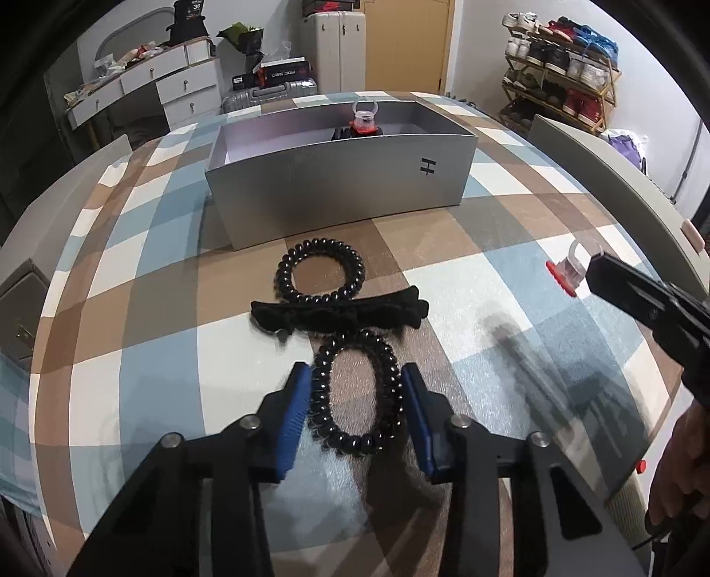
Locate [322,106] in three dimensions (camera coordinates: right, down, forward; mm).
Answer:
(-28, -169, 189)

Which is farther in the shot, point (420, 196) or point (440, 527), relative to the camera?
point (420, 196)

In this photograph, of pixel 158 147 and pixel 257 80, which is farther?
pixel 257 80

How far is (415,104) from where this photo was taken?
0.674 ft

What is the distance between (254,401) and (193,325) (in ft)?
0.205

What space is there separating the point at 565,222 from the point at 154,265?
1.241ft

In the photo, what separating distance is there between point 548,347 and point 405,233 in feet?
0.405

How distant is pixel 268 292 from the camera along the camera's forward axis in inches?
6.13

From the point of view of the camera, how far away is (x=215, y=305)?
0.493 ft

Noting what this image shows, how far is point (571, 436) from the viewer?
10.4 centimetres

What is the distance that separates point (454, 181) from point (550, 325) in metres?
0.126

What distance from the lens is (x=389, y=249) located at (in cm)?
17.6

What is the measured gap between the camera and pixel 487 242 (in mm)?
184

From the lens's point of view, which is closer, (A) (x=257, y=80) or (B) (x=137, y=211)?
(B) (x=137, y=211)

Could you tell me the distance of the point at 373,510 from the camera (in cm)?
9.2

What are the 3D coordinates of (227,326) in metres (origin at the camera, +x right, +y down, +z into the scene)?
(-0.072, 0.013, 0.142)

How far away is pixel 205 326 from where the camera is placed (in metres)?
0.142

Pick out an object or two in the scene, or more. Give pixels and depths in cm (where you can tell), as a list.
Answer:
- black coiled hair tie (353,400)
- checked worktop (444,275): 16.5 cm
- open silver cardboard box (341,178): 15.8 cm
- clear red-based plastic ring (364,116)
